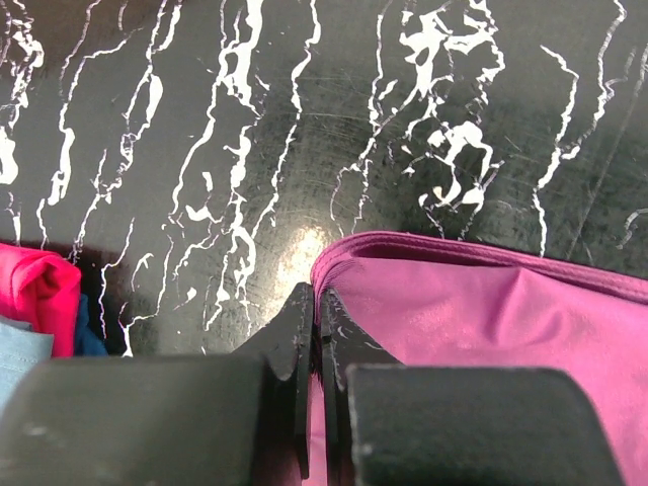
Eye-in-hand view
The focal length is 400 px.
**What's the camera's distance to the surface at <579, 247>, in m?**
In this image, the depth of the surface at <579, 247> is roughly 0.180 m.

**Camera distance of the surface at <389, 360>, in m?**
The distance between the lens and the surface at <389, 360> is 0.082 m.

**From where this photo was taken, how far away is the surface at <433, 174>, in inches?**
The estimated depth of the surface at <433, 174> from the camera is 7.7 in.

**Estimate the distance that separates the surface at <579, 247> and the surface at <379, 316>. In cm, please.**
distance from the surface at <579, 247> to the surface at <379, 316> is roughly 9.9 cm

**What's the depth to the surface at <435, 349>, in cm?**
From where the picture was taken, the surface at <435, 349> is about 19.7 cm away.

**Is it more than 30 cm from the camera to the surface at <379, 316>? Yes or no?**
No

